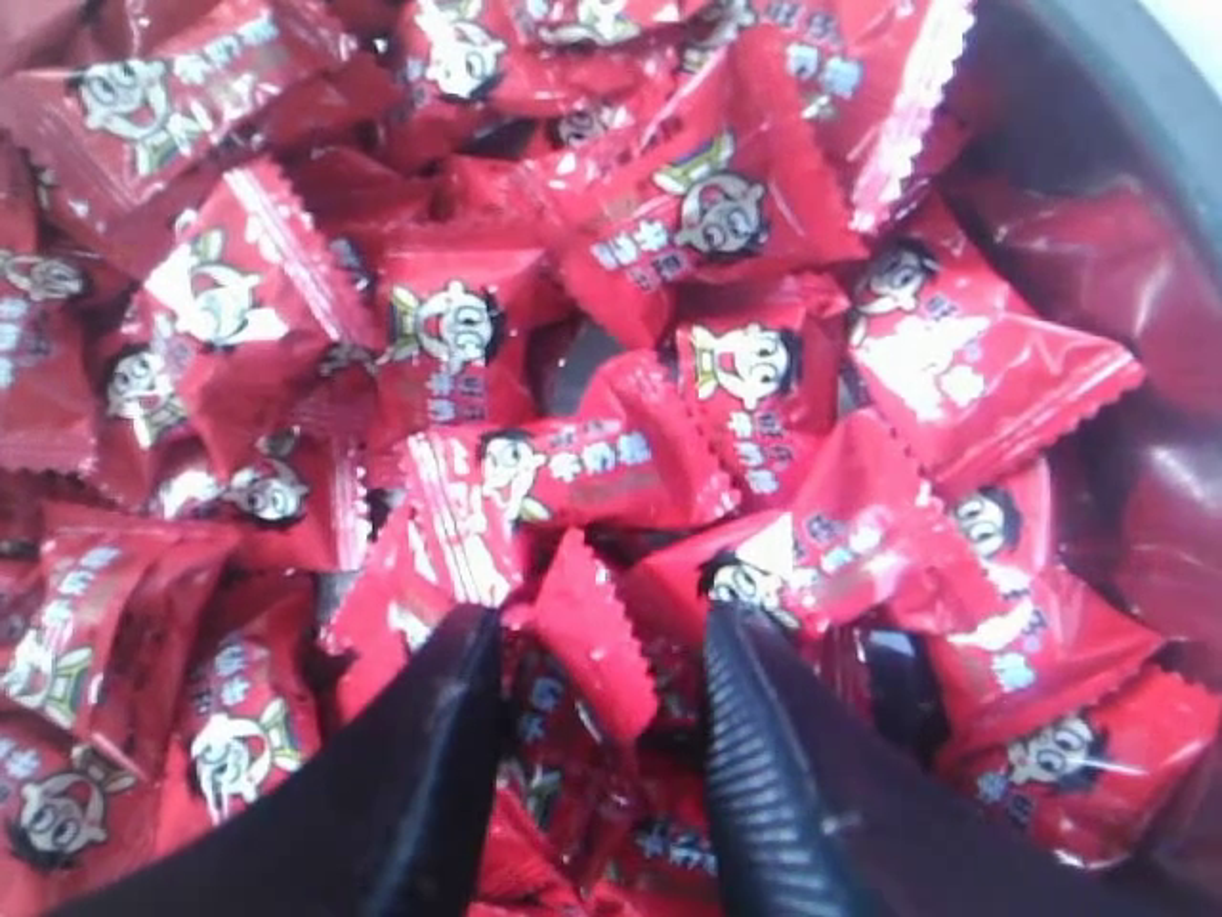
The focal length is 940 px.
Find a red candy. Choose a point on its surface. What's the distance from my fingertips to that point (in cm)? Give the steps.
Where the fingertips would meet: at (603, 668), depth ≈ 12.0 cm
Red candy: at (978, 383), depth ≈ 12.3 cm
Forward = object depth - fingertip depth = 12.3 - 12.0 = 0.3 cm
Right of the fingertips ≈ 4.9 cm
Down from the fingertips ≈ -3.7 cm
Straight-line distance = sqrt(forward^2 + right^2 + down^2) = sqrt(0.3^2 + 4.9^2 + (-3.7)^2) = 6.1 cm
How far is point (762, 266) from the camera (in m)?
0.125
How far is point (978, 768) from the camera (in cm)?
12.3
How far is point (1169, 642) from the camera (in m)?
0.118
